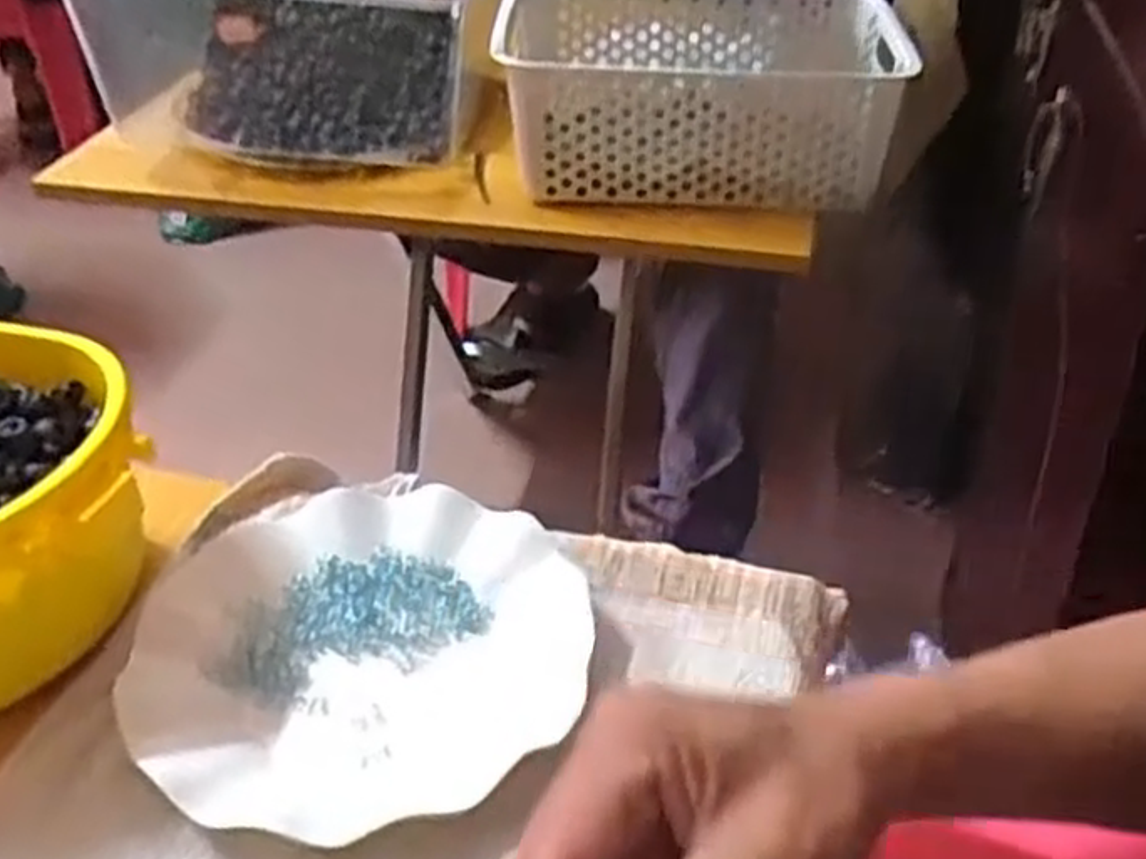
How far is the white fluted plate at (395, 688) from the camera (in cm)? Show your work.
Endpoints: (115, 679), (589, 676)
True span ≈ 20.3 cm
Apparent span = √((589 − 115)² + (679 − 676)²) = 474 px
Focal length ≈ 1140 px
Depth = focal length × true span ÷ apparent span = 1140 × 20.3 ÷ 474 = 48.8 cm
